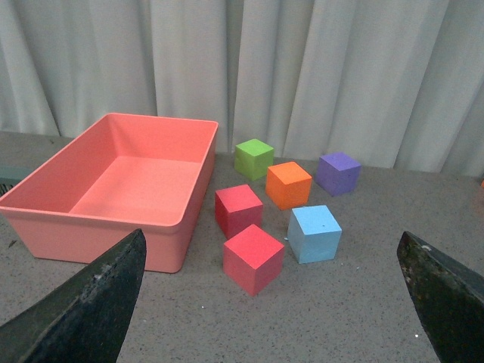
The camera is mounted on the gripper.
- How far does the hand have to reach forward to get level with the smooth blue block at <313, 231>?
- Approximately 26.1 cm
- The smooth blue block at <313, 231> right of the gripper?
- Yes
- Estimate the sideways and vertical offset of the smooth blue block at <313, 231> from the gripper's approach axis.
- Right: 9.3 cm and down: 20.4 cm
